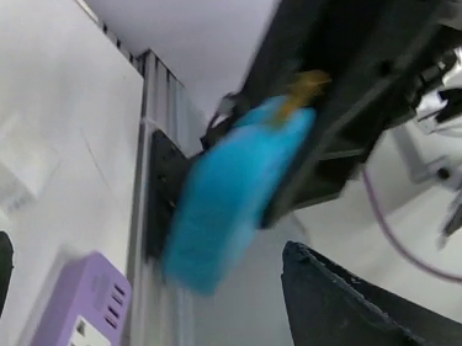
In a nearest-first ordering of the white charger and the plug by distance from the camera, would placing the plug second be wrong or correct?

wrong

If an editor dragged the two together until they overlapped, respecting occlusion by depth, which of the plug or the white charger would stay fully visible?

the plug

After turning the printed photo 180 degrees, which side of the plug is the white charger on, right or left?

right

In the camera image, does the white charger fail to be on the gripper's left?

no

